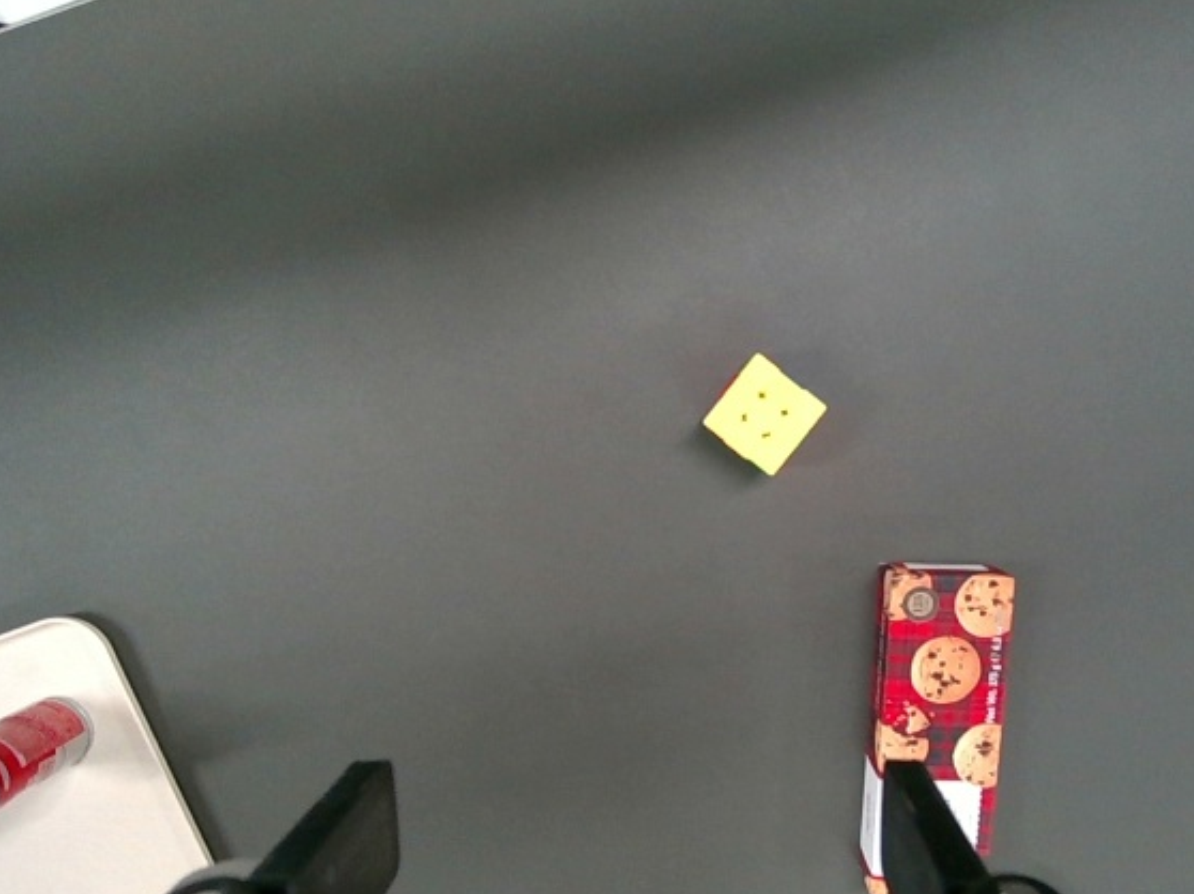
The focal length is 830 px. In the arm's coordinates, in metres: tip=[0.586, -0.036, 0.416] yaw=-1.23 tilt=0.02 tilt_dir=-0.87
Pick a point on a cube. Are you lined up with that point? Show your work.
Cube: at (764, 413)
Where the gripper would land: (661, 495)
Offset right in the image ≈ 0.067 m
Offset up in the image ≈ 0.057 m
Image right, in the arm's axes = (cos(yaw), sin(yaw)) = (cos(-1.23), sin(-1.23)) = (0.334, -0.942)
Image up, in the arm's axes = (-sin(yaw), cos(yaw)) = (0.942, 0.334)
Move = offset right × image right + offset up × image up = 0.067 × (0.334, -0.942) + 0.057 × (0.942, 0.334) = (0.076, -0.044) m
Target = tip + move = (0.586, -0.036) + (0.076, -0.044) = (0.662, -0.080) m
Length of the move = √(0.076² + (-0.044)²) = 0.088 m
Lined up (within 0.02 m)? 0.088 ≥ 0.02, so no
